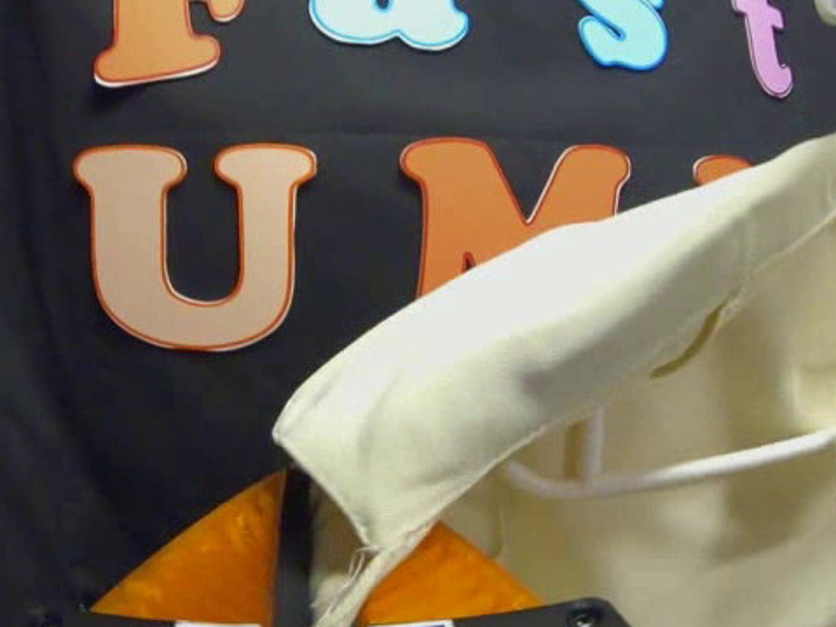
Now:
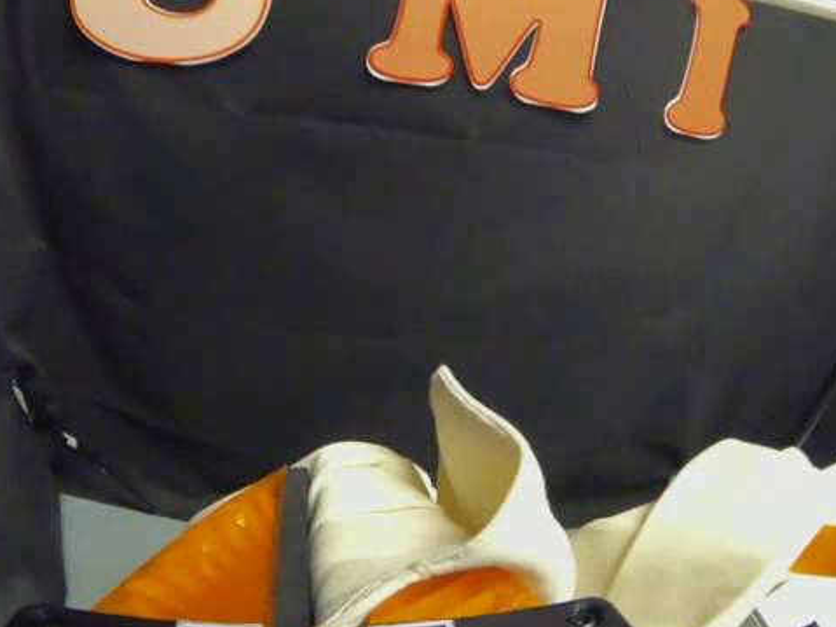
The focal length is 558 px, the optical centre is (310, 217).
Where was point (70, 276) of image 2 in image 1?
[130, 532]
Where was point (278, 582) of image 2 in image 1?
on the gripper
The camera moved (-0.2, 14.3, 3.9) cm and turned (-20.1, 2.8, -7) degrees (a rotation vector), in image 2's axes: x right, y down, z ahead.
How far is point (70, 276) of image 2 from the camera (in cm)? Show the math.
Same point in image 1: (130, 532)
Lens distortion: too large to triangulate
Depth ≈ 81.8 cm
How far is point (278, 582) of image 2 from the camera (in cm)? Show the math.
Same point in image 1: it moves with the camera, so can't triangulate
Depth ≈ 8.2 cm
